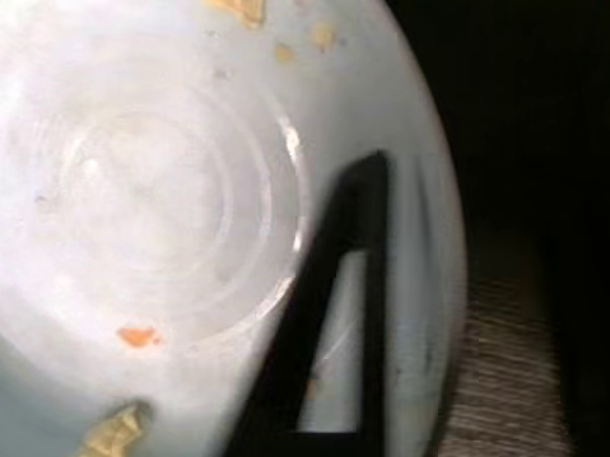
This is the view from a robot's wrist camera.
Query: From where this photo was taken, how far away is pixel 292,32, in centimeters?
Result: Approx. 14.4 cm
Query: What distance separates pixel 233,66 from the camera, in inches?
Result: Approx. 5.9 in
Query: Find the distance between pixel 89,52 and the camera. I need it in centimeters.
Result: Approx. 15.6 cm
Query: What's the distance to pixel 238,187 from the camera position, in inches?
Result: Approx. 6.2 in
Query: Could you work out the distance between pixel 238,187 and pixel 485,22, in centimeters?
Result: Approx. 5.5 cm
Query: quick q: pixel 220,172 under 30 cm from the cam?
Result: Yes
